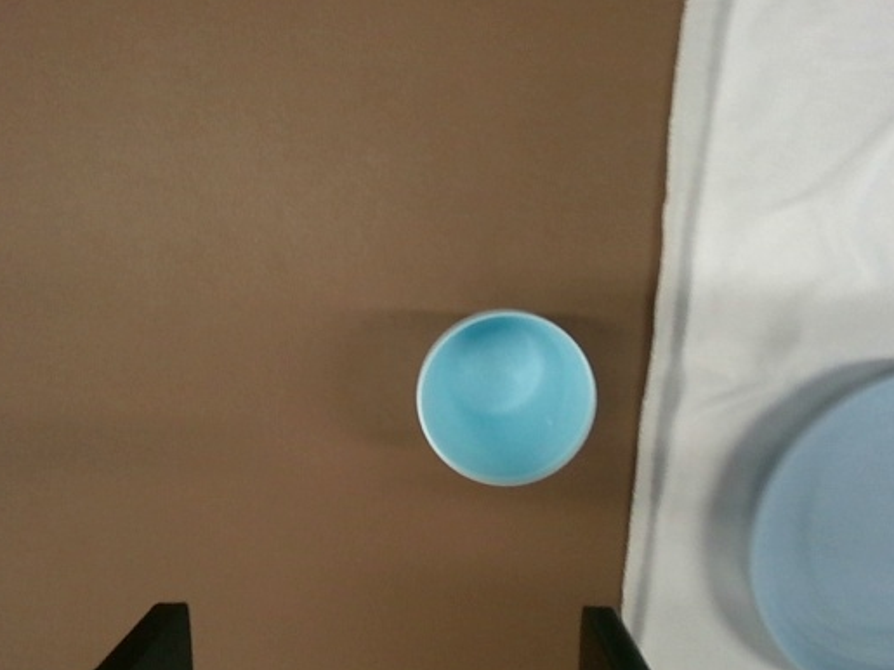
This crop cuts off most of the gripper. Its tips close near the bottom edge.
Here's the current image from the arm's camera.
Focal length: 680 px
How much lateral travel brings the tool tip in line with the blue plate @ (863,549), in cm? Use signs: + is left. -25.4
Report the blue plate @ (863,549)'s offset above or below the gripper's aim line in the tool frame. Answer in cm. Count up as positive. -4.4
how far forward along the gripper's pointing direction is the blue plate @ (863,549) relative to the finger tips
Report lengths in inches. 8.1
